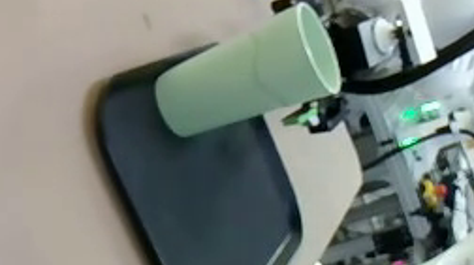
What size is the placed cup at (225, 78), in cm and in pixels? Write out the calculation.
Actual size ≈ 16.9 cm
Edges: (158, 101), (330, 44)
Apparent size = √((330 − 158)² + (101 − 44)²) = 181 px
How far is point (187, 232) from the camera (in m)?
0.615
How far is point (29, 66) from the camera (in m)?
0.475
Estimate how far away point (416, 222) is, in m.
2.511
